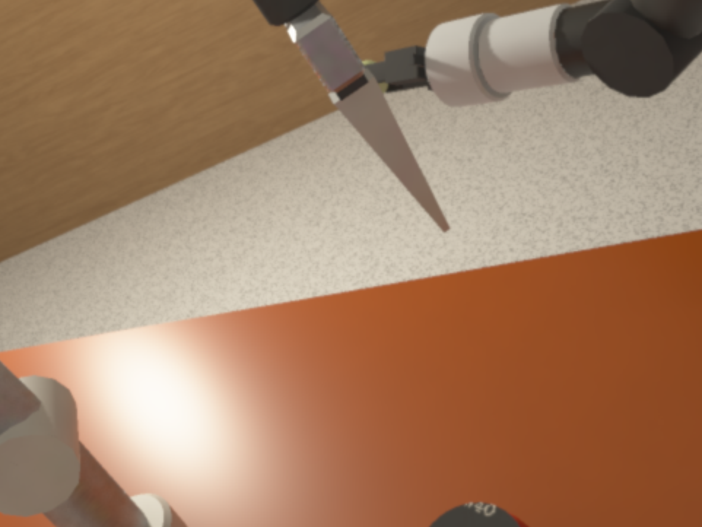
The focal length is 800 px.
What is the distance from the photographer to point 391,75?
30.04 inches

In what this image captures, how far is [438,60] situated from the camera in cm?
72.6

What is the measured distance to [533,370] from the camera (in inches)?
22.95

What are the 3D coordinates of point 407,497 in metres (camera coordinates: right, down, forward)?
(0.037, 0.153, 0.546)

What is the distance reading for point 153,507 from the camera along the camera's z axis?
59.0 cm

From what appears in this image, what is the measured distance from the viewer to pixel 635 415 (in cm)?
51.9

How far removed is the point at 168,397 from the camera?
0.749 metres

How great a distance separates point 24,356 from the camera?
3.079ft

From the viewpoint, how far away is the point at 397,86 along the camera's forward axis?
2.757 feet

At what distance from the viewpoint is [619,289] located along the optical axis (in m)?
0.606
